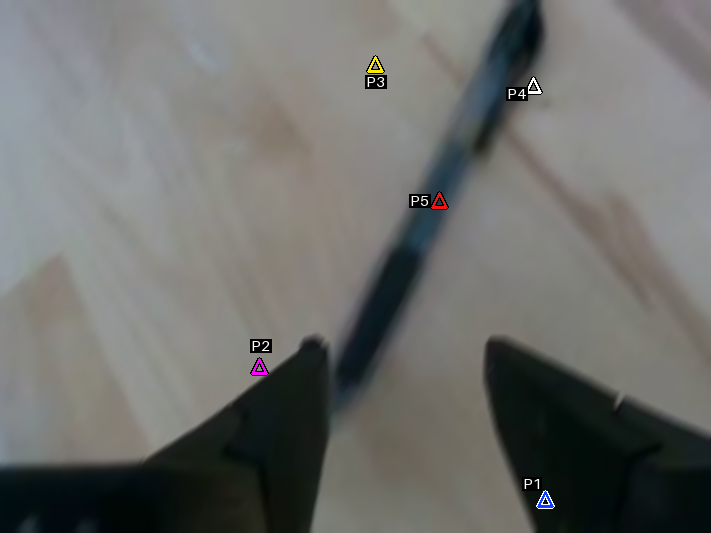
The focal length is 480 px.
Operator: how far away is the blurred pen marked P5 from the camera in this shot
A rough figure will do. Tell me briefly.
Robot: Approximately 14cm.
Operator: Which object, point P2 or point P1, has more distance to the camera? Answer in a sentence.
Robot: My answer is point P2.
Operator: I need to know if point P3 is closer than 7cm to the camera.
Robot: no
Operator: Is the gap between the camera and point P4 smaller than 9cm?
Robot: no
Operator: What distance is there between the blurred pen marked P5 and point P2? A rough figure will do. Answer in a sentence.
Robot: It comes to 7cm.
